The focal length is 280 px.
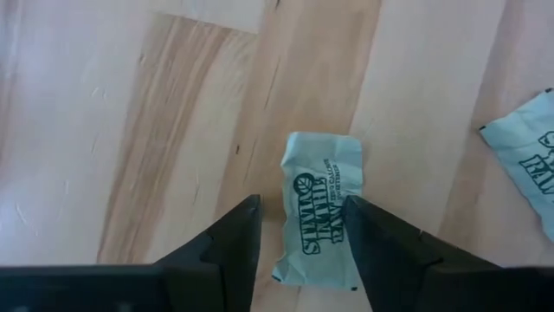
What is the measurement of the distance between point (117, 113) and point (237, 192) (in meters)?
0.056

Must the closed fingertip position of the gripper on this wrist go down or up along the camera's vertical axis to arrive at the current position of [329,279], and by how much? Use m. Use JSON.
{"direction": "down", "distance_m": 0.027}

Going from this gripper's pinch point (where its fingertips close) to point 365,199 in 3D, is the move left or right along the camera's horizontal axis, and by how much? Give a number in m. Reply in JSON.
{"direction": "right", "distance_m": 0.023}

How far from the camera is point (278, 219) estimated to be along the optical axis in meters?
0.109

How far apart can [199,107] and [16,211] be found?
8.6cm

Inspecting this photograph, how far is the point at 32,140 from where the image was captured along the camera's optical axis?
11.0 centimetres

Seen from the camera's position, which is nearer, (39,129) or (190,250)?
(190,250)

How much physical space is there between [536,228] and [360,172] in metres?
0.070

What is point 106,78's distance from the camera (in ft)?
0.352

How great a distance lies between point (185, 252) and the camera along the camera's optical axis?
0.063m

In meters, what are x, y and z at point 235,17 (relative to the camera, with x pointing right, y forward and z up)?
(-0.016, 0.104, 0.052)

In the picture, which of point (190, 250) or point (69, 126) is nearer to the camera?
point (190, 250)

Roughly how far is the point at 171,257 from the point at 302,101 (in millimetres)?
70

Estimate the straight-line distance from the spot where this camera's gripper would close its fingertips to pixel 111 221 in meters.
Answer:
0.078

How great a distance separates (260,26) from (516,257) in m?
0.131

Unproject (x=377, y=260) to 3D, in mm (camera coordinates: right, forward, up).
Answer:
(28, 79, -29)

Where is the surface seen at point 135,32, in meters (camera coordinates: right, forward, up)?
(-0.055, 0.106, 0.048)

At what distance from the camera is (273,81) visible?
10.5 cm

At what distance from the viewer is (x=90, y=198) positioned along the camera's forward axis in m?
0.111

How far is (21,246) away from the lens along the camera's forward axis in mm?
113

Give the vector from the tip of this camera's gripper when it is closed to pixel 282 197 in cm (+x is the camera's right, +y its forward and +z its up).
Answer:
(-0.9, -0.2, 0.4)

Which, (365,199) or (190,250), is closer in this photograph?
(190,250)

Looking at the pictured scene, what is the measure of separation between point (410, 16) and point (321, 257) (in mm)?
96

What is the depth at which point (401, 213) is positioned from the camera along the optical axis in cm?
10.7

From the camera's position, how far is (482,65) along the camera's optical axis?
0.334 ft
